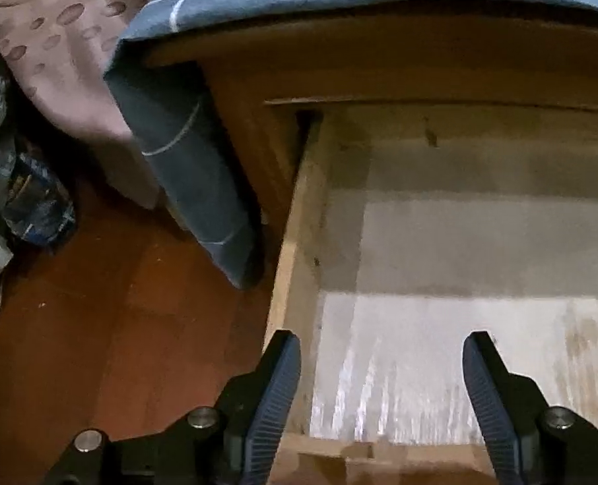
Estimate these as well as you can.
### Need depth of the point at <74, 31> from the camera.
48.5 centimetres

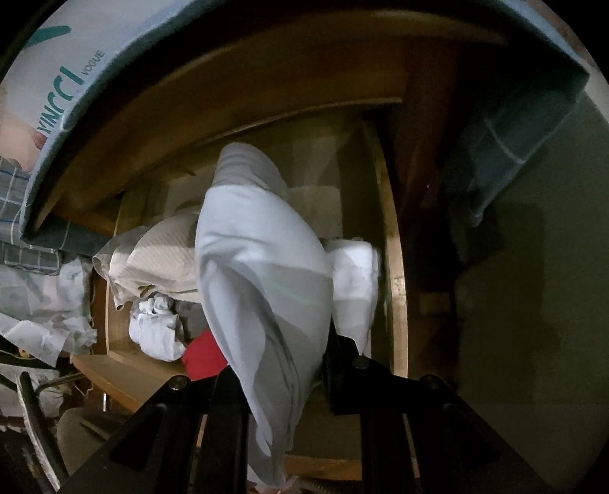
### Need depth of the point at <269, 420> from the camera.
6.6 centimetres

